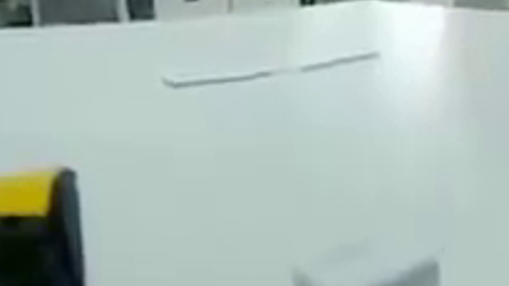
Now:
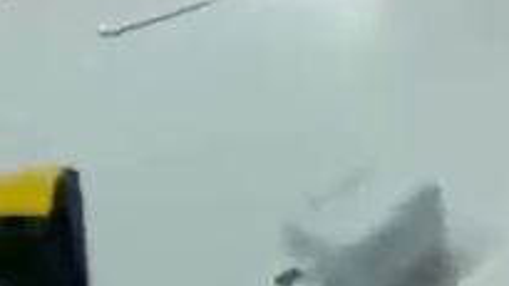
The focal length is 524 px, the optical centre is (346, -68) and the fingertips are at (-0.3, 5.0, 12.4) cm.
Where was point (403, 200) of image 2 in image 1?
[402, 269]
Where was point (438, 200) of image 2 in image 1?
[435, 274]
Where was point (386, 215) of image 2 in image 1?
[384, 278]
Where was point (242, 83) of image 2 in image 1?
[285, 151]
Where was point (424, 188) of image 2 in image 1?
[424, 262]
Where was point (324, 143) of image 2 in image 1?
[348, 215]
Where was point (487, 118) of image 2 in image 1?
[505, 216]
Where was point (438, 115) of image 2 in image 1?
[459, 207]
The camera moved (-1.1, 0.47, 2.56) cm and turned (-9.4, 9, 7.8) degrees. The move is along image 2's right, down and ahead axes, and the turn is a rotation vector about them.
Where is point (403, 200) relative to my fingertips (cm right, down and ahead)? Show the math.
Match in image 1: (402, 269)
Lens distortion: too large to triangulate
Estimated depth: about 15.1 cm
Right of the camera: about 1.8 cm
Down from the camera: about 8.6 cm
From the fingertips = (right, down, depth) - fingertips = (1.8, 8.6, 15.1) - (-0.3, 5.0, 12.4) = (2.1, 3.6, 2.7) cm
Between the fingers? no
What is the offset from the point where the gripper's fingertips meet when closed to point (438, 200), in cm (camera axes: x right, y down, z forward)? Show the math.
Match in image 1: (435, 274)
Lens distortion: too large to triangulate
Estimated depth: about 16.0 cm
Right of the camera: about 3.1 cm
Down from the camera: about 9.1 cm
From the fingertips = (right, down, depth) - fingertips = (3.1, 9.1, 16.0) - (-0.3, 5.0, 12.4) = (3.4, 4.1, 3.6) cm
Between the fingers? no
